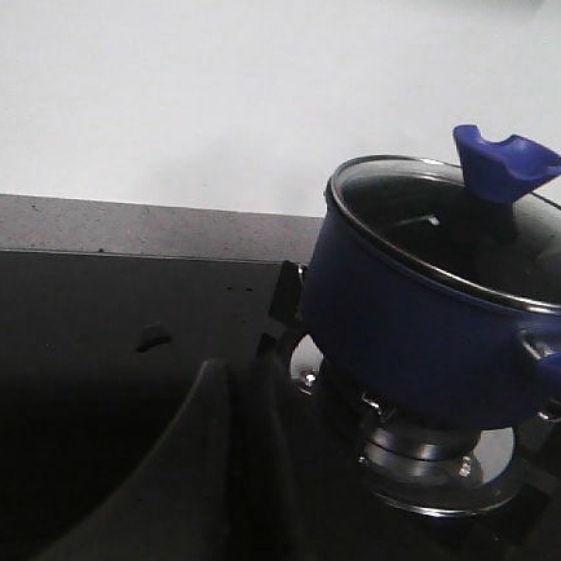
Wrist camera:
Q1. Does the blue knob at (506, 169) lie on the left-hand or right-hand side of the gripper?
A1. Right

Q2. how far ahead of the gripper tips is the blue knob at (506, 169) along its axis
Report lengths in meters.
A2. Approximately 0.208 m

